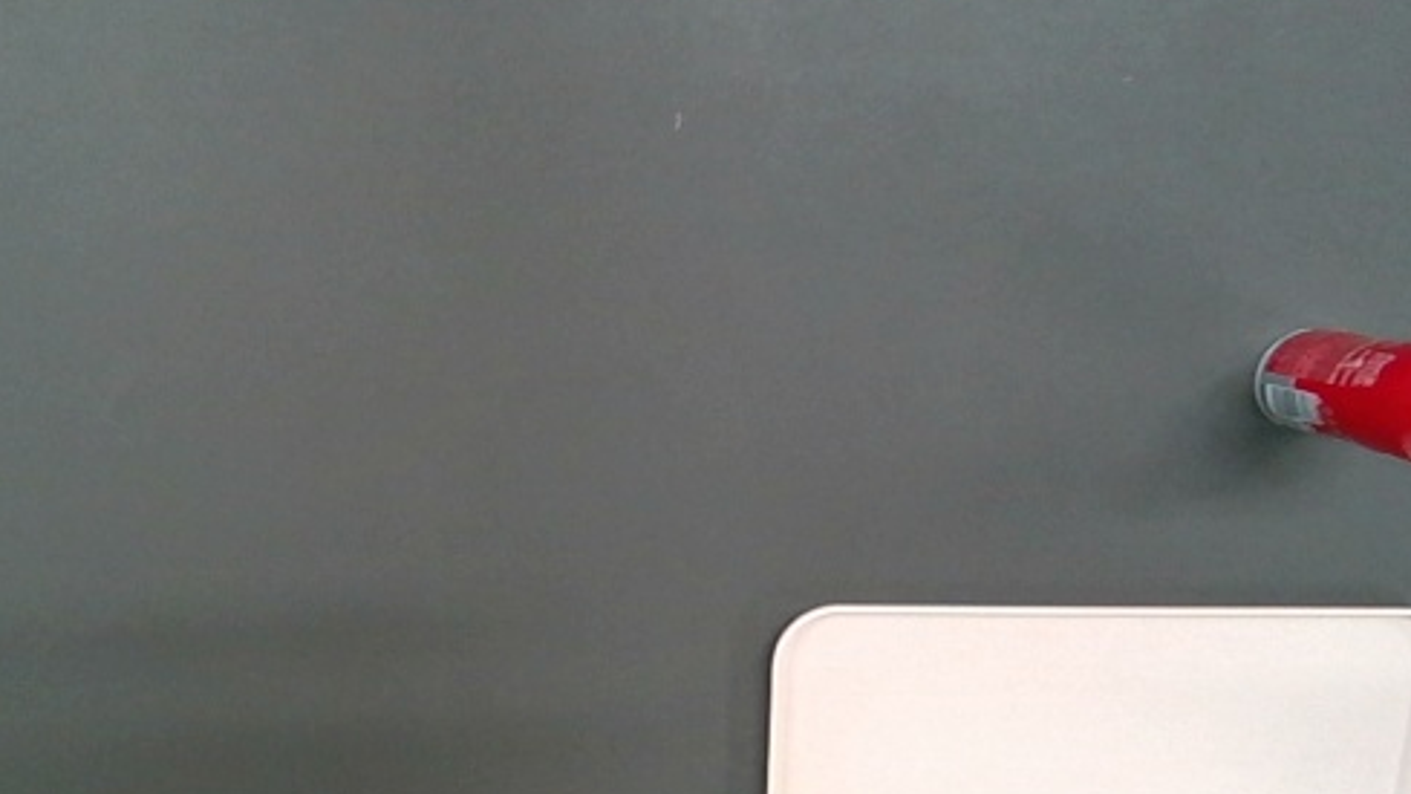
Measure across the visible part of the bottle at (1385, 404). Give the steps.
Physical size ~ 4.7 cm
Edges: (1380, 448), (1394, 342)
Size in the image = sqrt((1394 - 1380)**2 + (448 - 342)**2) = 107 px
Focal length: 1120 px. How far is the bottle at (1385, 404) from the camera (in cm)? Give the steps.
Depth = focal length * physical size / size in the image = 1120 * 4.7 / 107 = 49.2 cm
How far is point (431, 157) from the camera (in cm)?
53.6
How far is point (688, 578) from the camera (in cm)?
58.5
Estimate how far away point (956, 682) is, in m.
0.597
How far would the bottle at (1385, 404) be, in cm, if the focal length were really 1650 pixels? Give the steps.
Depth = focal length * physical size / size in the image = 1650 * 4.7 / 107 = 72.5 cm
